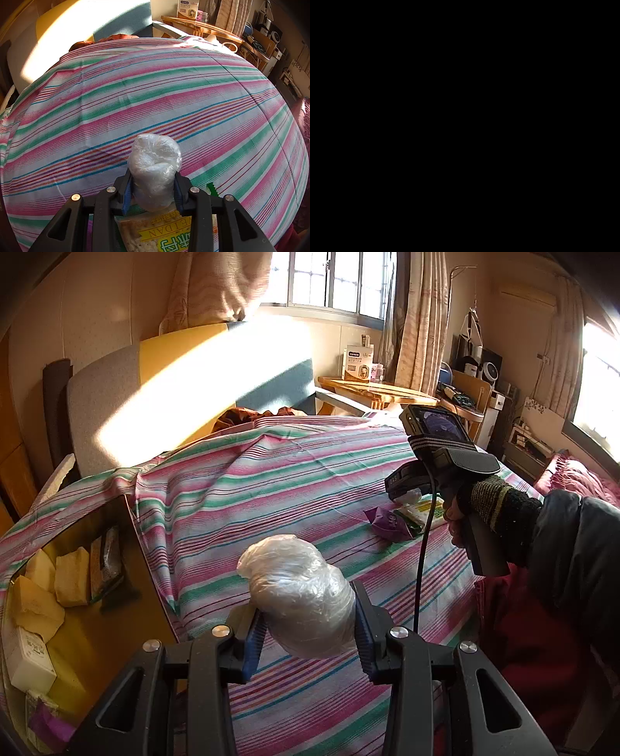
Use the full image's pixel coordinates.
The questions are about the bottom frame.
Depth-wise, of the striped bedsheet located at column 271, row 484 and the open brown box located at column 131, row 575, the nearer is the open brown box.
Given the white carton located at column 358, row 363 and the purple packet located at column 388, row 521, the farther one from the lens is the white carton.
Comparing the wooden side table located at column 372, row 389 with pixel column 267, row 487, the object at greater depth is the wooden side table located at column 372, row 389.
